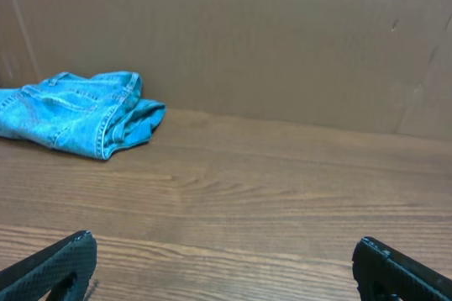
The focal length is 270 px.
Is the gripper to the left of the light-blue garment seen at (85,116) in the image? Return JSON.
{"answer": false}
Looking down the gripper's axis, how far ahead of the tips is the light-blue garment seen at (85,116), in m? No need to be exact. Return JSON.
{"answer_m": 0.35}
